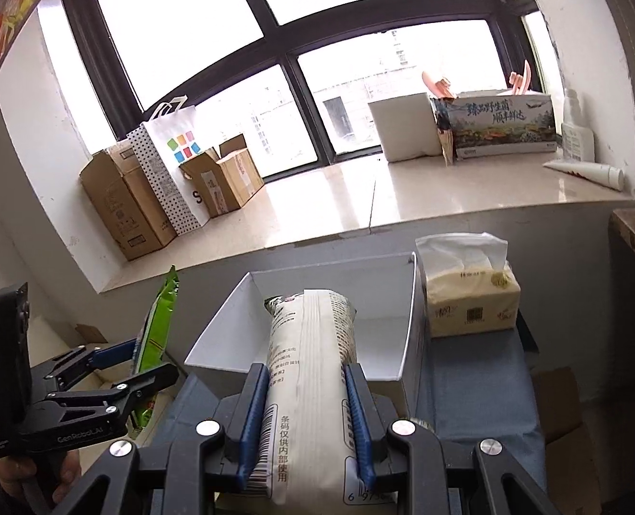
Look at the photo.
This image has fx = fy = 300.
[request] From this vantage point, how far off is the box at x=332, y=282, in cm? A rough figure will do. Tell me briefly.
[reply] About 46 centimetres from the camera.
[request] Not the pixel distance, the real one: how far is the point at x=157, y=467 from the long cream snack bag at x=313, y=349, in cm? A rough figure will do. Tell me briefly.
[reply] I'd say 8 centimetres.
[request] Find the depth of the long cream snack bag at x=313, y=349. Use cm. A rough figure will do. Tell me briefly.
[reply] I'd estimate 12 centimetres.
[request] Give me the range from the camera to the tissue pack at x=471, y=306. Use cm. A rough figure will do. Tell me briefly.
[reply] Looks like 35 centimetres.
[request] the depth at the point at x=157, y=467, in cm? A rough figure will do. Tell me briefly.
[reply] 5 centimetres or so.
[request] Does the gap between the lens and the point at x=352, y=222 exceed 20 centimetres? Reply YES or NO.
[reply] YES
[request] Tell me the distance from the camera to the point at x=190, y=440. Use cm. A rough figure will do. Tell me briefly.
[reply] Around 6 centimetres.
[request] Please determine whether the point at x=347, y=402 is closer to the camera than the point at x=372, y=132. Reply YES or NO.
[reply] YES
